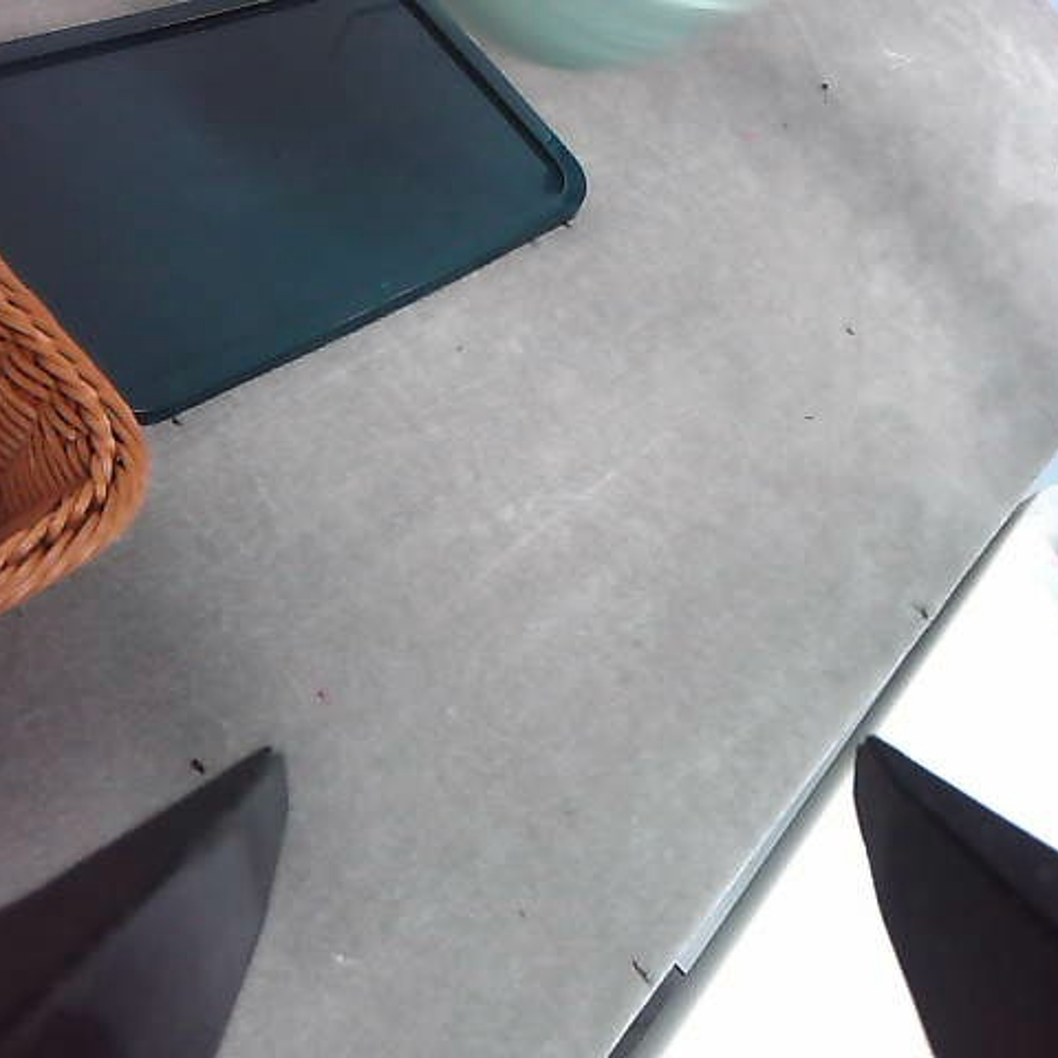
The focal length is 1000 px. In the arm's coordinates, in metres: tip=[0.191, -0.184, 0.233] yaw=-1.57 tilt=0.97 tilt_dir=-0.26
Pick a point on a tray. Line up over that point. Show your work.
Tray: pixel (228, 175)
Going straight down, the gripper lands at: (315, 1004)
Offset right in the image ≈ -0.080 m
Offset up in the image ≈ 0.298 m
Image right, in the arm's axes = (cos(yaw), sin(yaw)) = (cos(-1.57), sin(-1.57)) = (0.001, -1.000)
Image up, in the arm's axes = (-sin(yaw), cos(yaw)) = (1.000, 0.001)
Move = offset right × image right + offset up × image up = -0.080 × (0.001, -1.000) + 0.298 × (1.000, 0.001) = (0.298, 0.080) m
New position = tip + move = (0.191, -0.184) + (0.298, 0.080) = (0.489, -0.104) m
Length of the move = √(0.298² + 0.080²) = 0.309 m
Lined up to begin with (within 0.02 m)? 0.309 ≥ 0.02, so no
